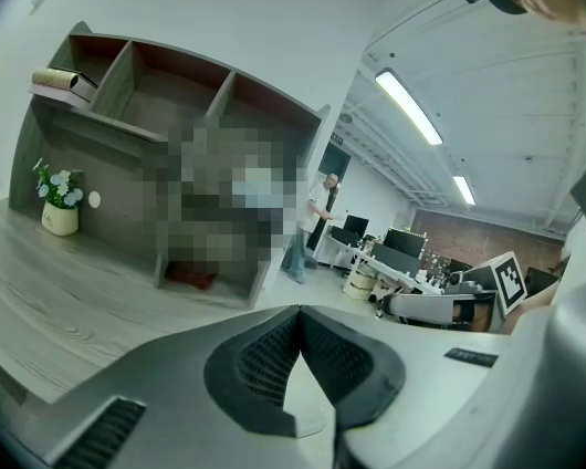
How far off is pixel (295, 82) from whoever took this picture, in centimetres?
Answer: 43.6 centimetres
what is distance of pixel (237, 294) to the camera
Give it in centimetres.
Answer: 49.1 centimetres
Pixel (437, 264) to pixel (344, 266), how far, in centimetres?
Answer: 230.3 centimetres
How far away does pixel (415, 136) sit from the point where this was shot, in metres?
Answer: 2.061 metres
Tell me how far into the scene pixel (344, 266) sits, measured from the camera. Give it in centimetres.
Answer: 397.5 centimetres
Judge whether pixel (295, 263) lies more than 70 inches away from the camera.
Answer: yes
